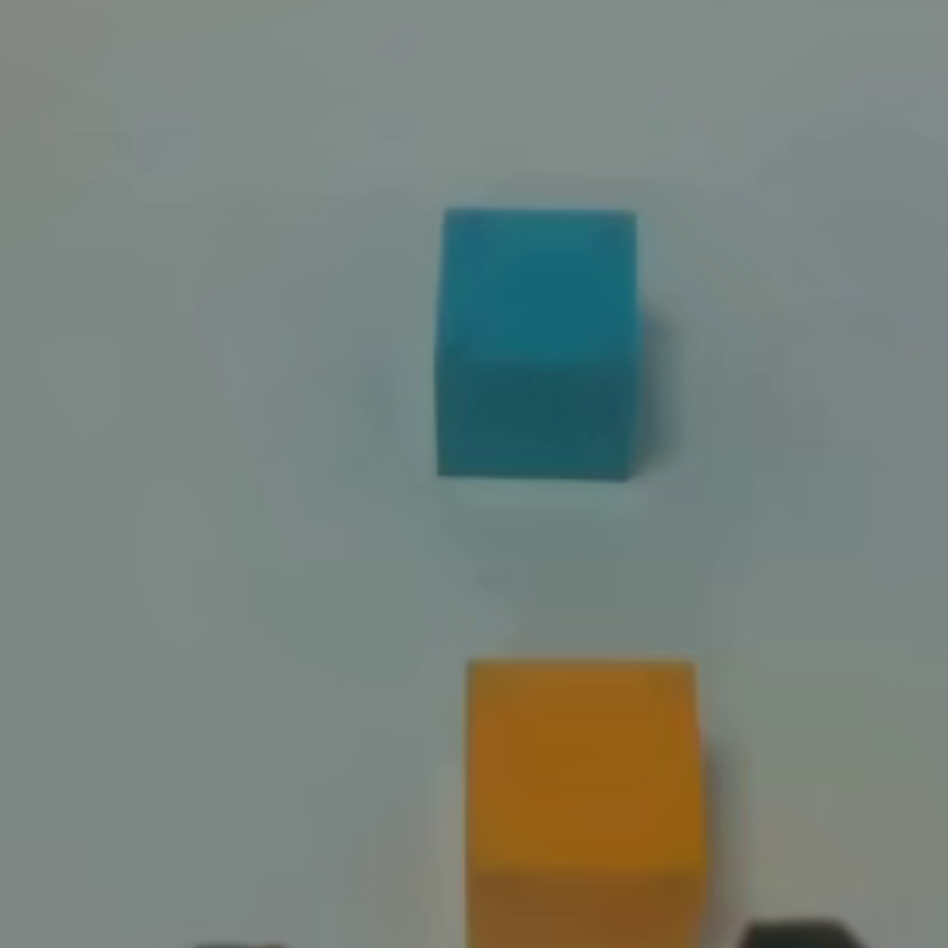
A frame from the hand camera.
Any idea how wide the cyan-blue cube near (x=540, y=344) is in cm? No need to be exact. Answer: 4
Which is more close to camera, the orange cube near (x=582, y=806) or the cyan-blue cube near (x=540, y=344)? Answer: orange cube
